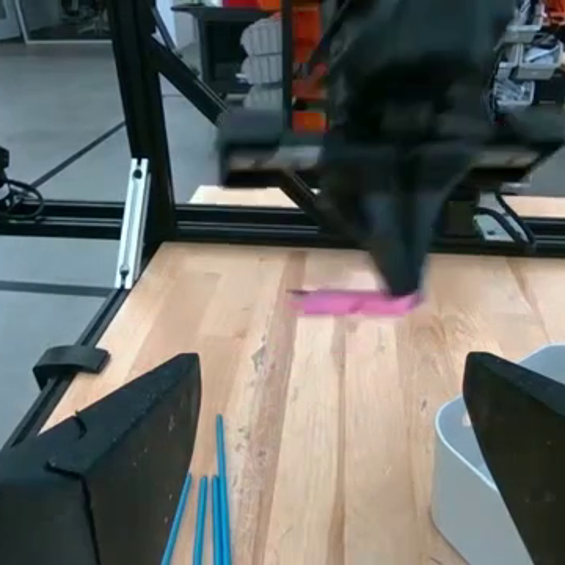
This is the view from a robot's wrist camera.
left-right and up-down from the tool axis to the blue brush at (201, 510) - 6.4 cm left, 19.6 cm down.
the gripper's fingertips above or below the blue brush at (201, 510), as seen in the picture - Above.
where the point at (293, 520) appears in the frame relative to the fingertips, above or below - Below.
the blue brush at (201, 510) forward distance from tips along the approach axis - 16.0 cm.
